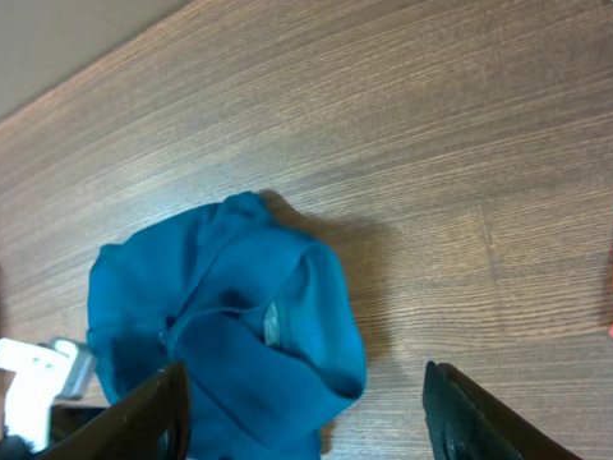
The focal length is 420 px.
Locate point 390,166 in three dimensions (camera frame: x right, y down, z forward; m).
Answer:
(0.068, -0.051, 0.334)

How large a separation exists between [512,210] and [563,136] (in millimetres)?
61

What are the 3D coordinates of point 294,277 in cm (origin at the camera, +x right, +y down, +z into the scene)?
(-0.9, 3.6, 30.9)

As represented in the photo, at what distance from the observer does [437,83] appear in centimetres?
32.0

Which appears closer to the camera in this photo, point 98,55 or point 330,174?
point 330,174

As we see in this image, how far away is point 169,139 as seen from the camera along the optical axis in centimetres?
43.7

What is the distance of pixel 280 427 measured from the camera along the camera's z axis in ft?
1.00

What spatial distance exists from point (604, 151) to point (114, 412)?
31.8cm

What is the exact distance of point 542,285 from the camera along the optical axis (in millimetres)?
283

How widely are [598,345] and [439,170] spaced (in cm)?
16.0

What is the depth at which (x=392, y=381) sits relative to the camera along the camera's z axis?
0.33 metres

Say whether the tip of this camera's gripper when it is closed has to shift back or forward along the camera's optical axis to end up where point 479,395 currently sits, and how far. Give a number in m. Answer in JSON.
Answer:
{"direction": "back", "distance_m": 0.022}

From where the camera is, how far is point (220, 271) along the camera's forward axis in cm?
33.3

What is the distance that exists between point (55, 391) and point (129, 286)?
3.82 inches

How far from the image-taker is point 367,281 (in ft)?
1.11

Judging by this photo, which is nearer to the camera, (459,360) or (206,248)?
(459,360)

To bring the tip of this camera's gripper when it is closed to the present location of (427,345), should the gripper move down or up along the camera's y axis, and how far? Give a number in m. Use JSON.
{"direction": "down", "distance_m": 0.054}

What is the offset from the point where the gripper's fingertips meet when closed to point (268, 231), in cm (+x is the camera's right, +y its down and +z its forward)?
(-3.1, -3.3, 22.9)

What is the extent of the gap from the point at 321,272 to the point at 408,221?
3.26 inches

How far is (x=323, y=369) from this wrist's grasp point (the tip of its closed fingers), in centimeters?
21.5

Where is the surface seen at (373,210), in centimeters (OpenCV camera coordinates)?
(5.5, -1.6, 33.8)

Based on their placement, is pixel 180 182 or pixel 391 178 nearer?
pixel 391 178

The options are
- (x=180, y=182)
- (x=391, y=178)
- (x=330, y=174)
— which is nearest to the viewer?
(x=391, y=178)

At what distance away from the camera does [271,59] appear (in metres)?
0.39

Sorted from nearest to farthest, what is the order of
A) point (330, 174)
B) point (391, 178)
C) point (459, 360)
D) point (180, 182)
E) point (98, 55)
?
point (459, 360), point (391, 178), point (330, 174), point (180, 182), point (98, 55)

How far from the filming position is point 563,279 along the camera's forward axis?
0.911 ft

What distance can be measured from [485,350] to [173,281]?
25.4 cm
